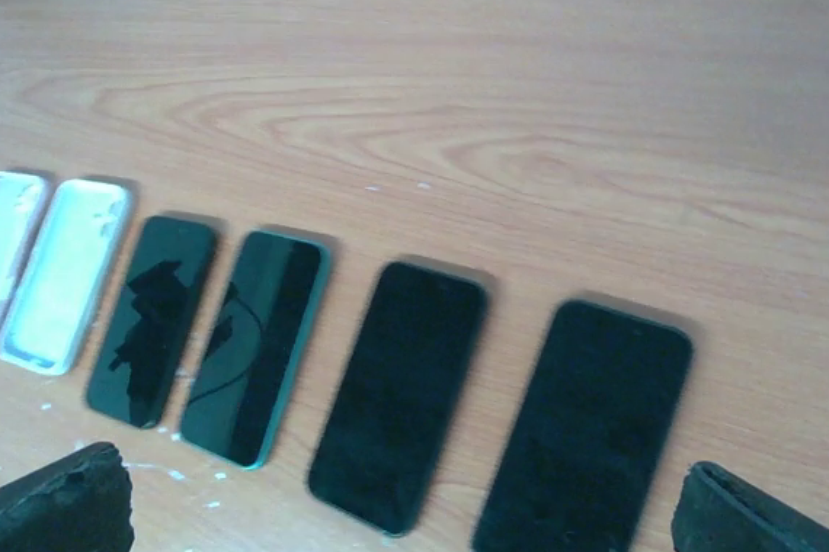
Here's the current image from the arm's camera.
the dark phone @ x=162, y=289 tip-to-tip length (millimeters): 145
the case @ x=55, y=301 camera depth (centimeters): 44.4
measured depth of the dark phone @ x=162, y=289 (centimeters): 40.5
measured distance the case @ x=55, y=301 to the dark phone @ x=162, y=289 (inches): 4.3
